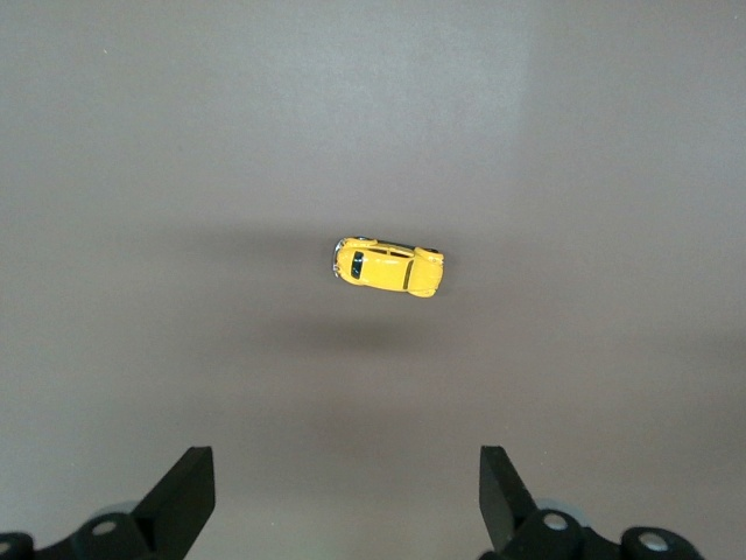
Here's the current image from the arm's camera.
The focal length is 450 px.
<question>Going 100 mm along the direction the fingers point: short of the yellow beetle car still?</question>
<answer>yes</answer>
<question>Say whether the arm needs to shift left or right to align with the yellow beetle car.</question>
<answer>right</answer>
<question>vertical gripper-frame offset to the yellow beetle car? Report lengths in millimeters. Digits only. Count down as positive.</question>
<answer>-57</answer>
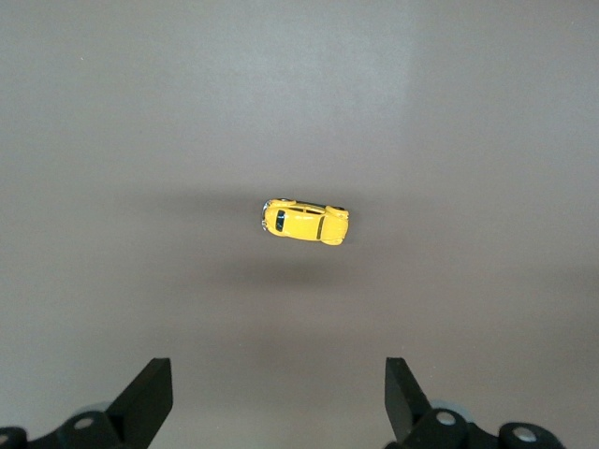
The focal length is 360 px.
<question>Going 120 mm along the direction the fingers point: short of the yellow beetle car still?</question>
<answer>yes</answer>
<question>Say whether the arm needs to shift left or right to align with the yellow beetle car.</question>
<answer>right</answer>
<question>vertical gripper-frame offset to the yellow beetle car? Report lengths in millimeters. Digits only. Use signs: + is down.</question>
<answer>-48</answer>
